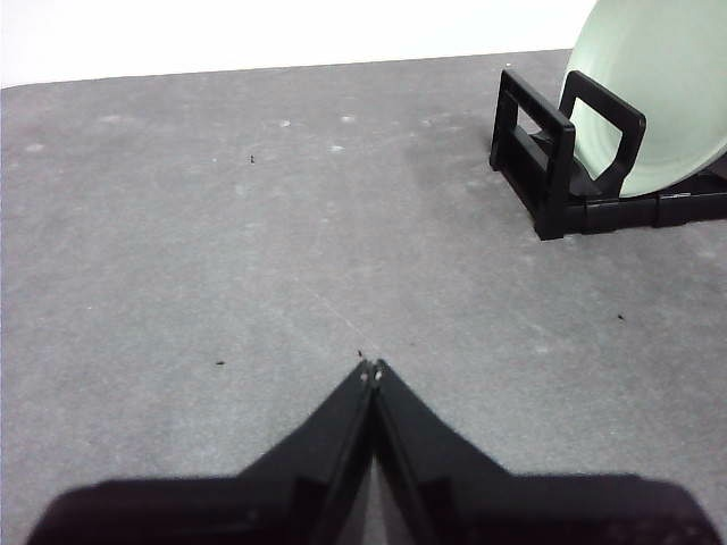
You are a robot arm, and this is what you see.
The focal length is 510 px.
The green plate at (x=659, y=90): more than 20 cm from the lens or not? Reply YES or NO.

YES

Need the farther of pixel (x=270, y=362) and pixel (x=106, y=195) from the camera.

Pixel (x=106, y=195)

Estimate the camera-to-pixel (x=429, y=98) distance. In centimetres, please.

56.5 cm

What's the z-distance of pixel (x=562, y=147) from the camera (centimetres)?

31.0 cm

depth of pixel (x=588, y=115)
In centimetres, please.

39.9 cm

